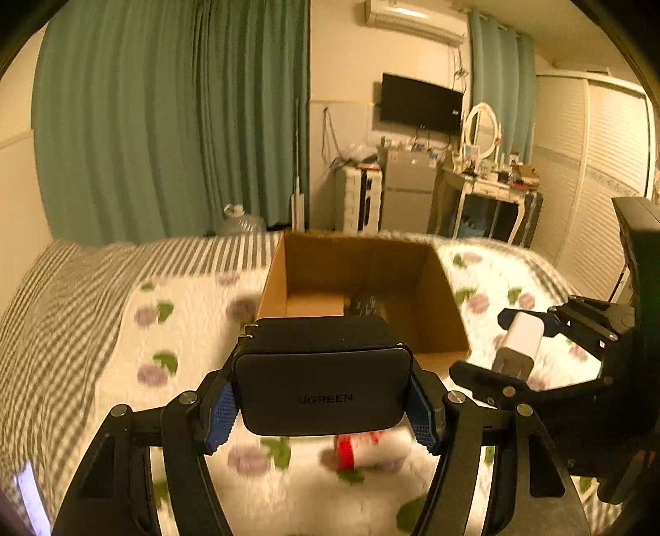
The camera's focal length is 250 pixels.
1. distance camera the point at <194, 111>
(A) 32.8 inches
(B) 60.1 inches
B
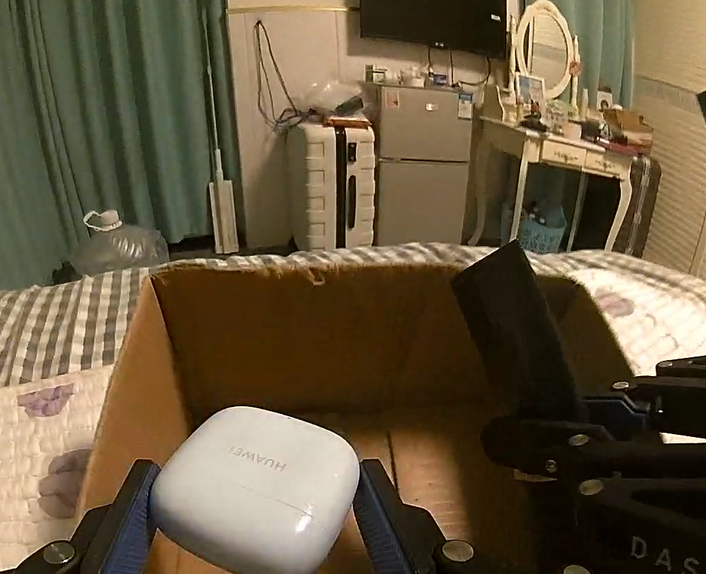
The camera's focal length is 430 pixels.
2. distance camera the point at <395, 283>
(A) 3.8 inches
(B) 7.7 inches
B
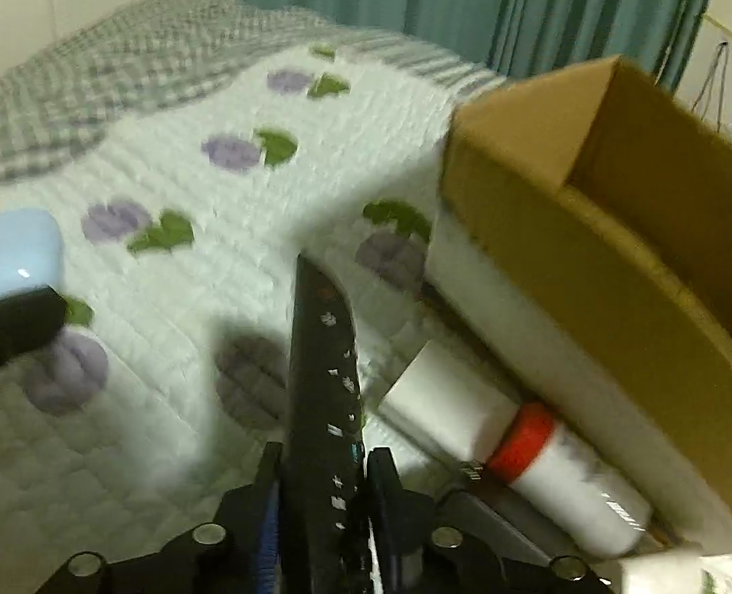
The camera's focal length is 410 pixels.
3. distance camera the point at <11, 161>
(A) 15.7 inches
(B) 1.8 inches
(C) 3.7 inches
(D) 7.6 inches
D
